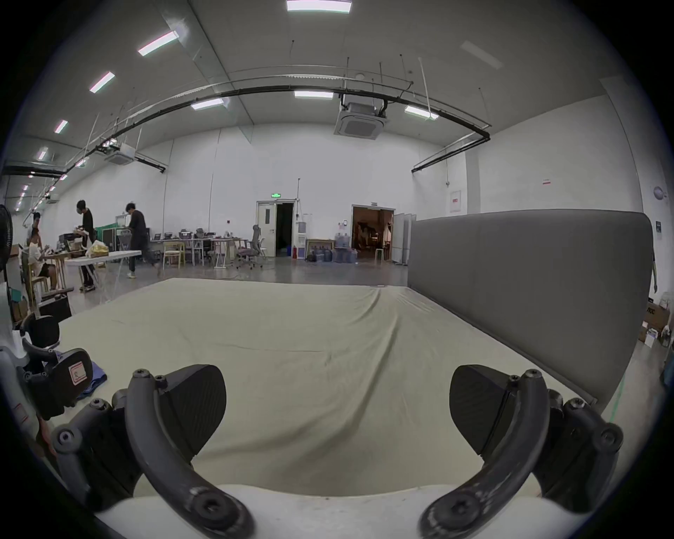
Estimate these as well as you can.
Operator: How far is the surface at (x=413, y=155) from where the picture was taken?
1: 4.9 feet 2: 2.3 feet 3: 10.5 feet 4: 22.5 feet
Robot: 4
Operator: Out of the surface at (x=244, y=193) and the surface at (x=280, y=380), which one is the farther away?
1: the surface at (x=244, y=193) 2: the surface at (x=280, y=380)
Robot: 1
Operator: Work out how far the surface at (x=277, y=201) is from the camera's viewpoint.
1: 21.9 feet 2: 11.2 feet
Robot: 1
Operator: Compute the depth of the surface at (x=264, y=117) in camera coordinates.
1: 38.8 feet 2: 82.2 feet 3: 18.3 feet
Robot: 3
